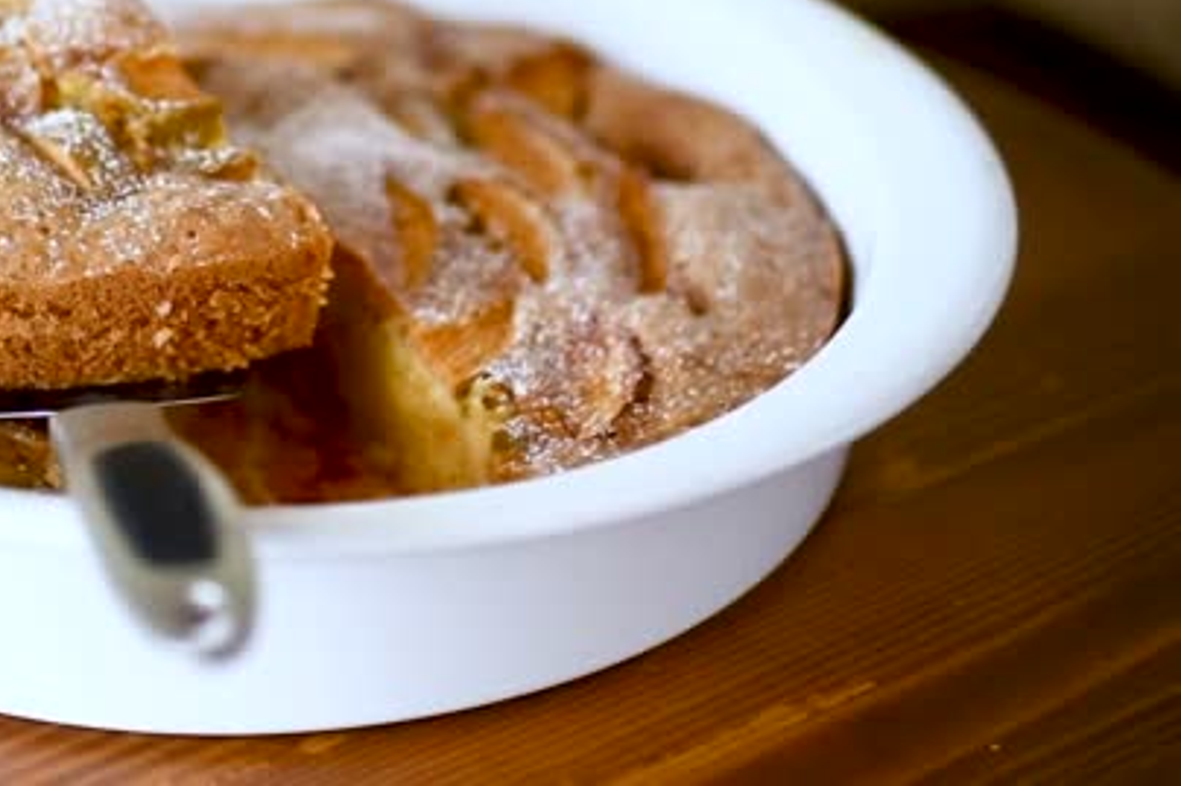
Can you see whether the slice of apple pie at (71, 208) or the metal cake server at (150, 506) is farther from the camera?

The slice of apple pie.

